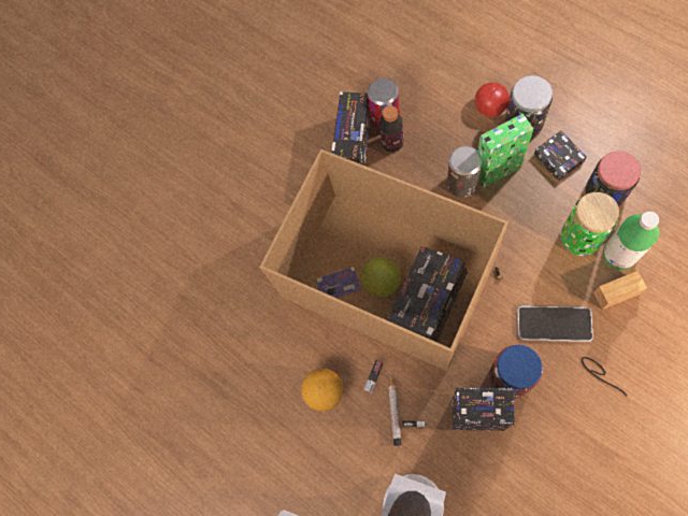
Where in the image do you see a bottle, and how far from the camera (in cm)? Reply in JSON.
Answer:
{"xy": [631, 240], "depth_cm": 128.7}

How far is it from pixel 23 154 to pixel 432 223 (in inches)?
39.27

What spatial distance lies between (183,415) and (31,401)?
0.335m

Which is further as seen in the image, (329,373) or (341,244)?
(341,244)

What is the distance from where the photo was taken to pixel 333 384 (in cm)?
134.5

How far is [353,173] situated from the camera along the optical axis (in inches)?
53.69

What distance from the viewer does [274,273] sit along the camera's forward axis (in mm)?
1267

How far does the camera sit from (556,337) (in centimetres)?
138.7

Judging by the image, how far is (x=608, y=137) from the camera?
151.5 cm

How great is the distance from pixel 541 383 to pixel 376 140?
637 millimetres

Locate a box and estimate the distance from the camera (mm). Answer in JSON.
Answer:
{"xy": [352, 127], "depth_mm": 1474}

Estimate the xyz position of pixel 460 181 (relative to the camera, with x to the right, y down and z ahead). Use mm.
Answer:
(240, -158, 1426)

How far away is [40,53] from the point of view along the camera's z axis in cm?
174.7

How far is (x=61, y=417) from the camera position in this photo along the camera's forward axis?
4.766ft

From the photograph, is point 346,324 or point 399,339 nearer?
point 399,339

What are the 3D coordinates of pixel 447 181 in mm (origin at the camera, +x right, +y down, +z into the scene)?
(223, -165, 1489)

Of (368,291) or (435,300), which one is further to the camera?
(368,291)

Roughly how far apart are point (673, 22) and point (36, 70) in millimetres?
1532

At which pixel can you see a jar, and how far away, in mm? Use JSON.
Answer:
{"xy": [589, 224], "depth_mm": 1304}

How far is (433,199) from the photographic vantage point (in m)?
1.299
